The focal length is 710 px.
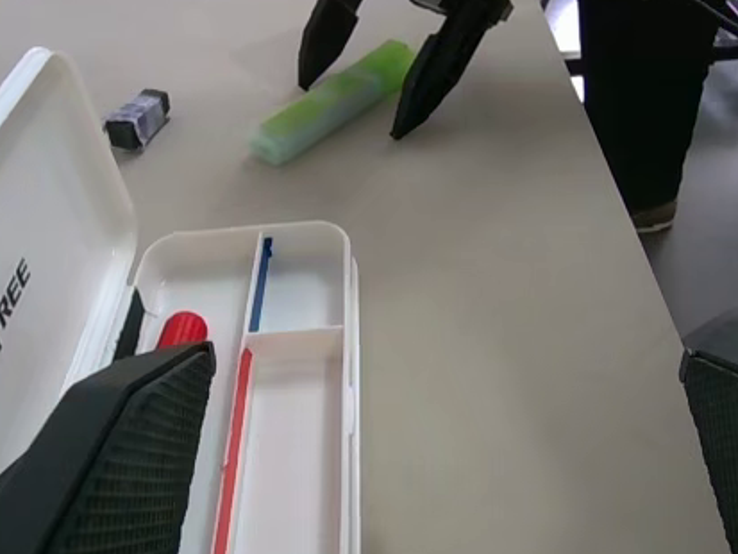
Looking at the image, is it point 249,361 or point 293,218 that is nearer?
point 249,361

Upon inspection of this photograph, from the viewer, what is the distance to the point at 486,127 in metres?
0.359

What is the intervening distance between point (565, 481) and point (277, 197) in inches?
7.47

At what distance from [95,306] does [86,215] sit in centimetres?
3.3

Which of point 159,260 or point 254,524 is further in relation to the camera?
point 159,260

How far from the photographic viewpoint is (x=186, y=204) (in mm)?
333

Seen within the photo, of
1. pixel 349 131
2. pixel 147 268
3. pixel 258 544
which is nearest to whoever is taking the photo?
pixel 258 544

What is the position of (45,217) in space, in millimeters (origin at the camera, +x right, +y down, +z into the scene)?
(-104, -19, 233)

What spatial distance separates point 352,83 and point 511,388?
206mm

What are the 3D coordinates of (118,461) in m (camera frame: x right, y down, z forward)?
(-0.025, 0.018, 0.069)

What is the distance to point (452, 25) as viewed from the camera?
34.6 centimetres

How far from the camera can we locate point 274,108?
15.41 inches

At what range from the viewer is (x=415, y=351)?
0.834 feet

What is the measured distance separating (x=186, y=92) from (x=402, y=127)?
137 mm

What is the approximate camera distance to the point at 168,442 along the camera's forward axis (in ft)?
0.271

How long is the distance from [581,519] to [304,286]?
13.7cm

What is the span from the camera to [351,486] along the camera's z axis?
0.675ft

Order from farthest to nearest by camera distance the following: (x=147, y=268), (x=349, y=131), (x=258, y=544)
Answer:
1. (x=349, y=131)
2. (x=147, y=268)
3. (x=258, y=544)

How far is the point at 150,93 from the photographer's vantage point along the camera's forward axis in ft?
1.251

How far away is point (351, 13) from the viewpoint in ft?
1.289

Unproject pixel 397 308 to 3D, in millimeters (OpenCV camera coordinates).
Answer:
(11, 12, 271)

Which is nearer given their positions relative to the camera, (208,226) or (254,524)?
(254,524)

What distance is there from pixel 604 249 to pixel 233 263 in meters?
0.152
